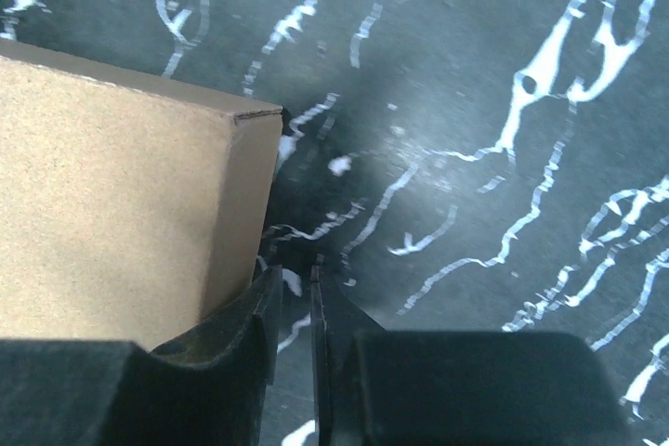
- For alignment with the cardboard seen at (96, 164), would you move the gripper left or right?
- From what I can see, left.
